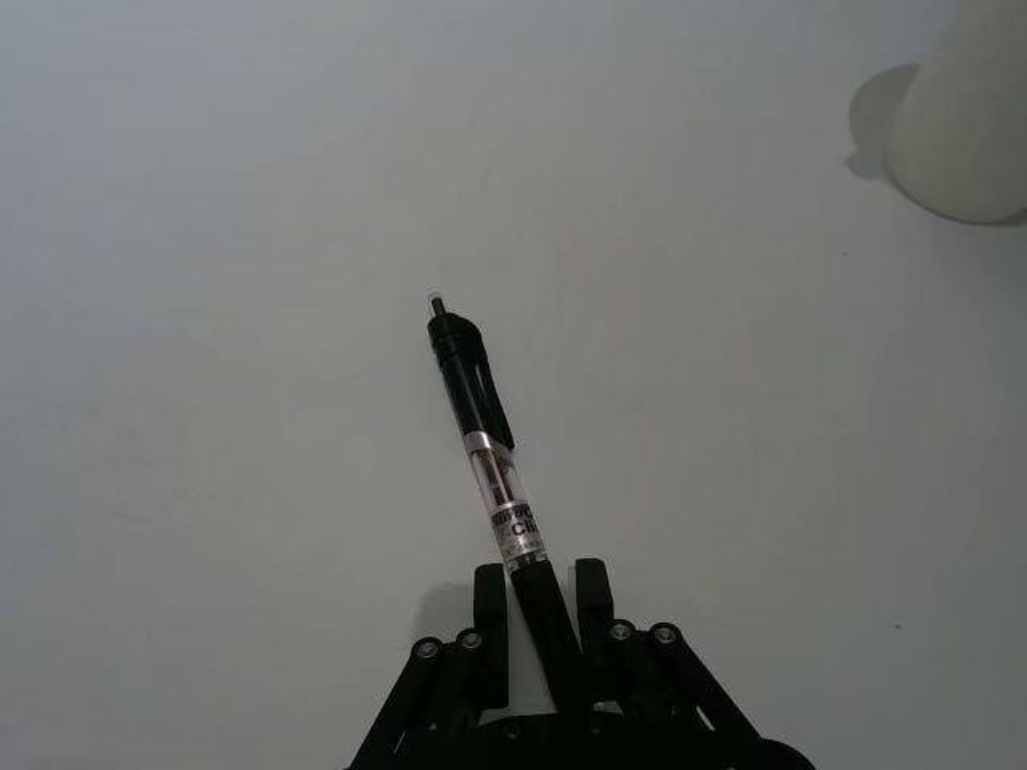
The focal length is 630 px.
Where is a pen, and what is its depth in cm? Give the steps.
Position in the image: (458, 344)
Edge pixels: (487, 507), (523, 495)
Size in pixels = sqrt((523 - 487)**2 + (507 - 495)**2) = 38 px
Actual size ~ 1.2 cm
Depth = focal length * actual size / size in pixels = 630 * 1.2 / 38 = 19.9 cm
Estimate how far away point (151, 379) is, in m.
0.205
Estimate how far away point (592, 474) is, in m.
0.205
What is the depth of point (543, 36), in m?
0.278
